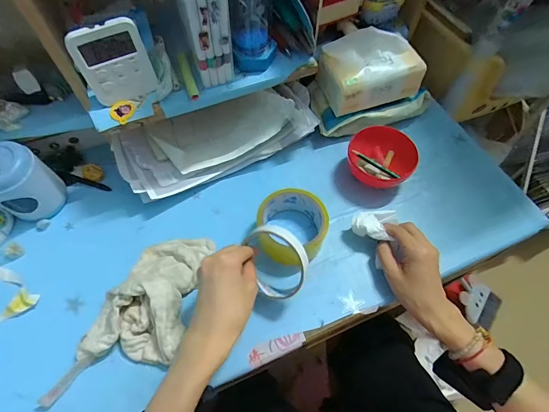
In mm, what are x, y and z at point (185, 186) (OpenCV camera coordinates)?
(-128, -29, 468)

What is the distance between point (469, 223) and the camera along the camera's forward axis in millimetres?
540

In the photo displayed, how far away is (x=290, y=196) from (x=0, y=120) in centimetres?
37.4

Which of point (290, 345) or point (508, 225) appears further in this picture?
point (508, 225)

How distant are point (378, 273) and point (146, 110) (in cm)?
35.6

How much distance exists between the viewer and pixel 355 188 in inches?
19.76

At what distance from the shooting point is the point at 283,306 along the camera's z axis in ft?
1.329

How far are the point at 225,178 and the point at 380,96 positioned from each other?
27.1 cm

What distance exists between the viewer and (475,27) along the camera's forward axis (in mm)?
514

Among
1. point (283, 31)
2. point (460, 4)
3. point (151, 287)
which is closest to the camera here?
point (151, 287)

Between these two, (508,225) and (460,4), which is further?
(460,4)

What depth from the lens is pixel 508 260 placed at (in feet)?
4.355

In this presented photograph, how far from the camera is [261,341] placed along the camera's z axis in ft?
1.268

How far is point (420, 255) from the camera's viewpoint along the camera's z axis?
0.387m

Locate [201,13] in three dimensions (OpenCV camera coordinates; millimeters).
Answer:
(-73, -192, 325)

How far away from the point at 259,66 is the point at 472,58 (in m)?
0.356

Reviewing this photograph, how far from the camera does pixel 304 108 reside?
51.8 cm

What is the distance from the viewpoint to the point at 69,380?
0.356m

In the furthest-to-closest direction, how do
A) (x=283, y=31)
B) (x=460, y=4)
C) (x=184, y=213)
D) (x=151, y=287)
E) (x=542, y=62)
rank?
(x=542, y=62)
(x=460, y=4)
(x=184, y=213)
(x=283, y=31)
(x=151, y=287)

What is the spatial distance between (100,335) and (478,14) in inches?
27.31

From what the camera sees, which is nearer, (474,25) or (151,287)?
(151,287)

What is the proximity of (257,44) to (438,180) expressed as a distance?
14.38 inches

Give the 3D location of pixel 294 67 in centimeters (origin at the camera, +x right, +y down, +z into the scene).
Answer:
(2.7, -18.4, 43.2)
